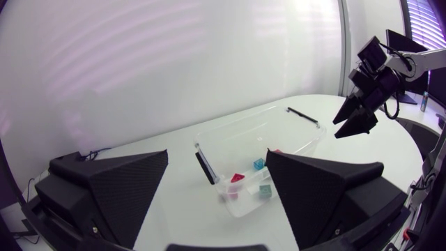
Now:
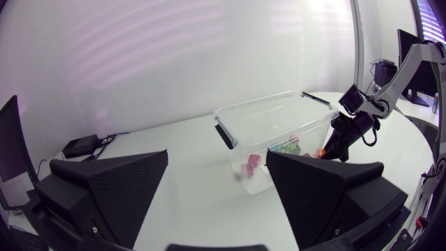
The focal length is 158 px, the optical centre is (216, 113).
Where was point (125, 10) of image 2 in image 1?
[98, 19]
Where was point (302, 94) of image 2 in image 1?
[288, 109]
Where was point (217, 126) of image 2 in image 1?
[197, 154]
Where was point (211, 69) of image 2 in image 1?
[191, 78]
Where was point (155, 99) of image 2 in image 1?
[135, 113]
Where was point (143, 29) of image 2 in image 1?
[118, 39]
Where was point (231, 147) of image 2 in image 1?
[212, 180]
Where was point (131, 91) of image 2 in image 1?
[109, 106]
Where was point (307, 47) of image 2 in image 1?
[292, 50]
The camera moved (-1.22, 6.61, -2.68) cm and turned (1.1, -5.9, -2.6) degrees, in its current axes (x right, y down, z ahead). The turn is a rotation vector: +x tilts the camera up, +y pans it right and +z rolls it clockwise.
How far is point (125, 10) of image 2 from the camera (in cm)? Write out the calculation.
Same point in image 1: (98, 19)
Lens distortion: too large to triangulate
Estimated depth ≈ 53.9 cm
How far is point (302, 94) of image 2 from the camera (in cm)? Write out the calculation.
Same point in image 1: (288, 109)
Lens distortion: too large to triangulate
Estimated depth ≈ 42.4 cm
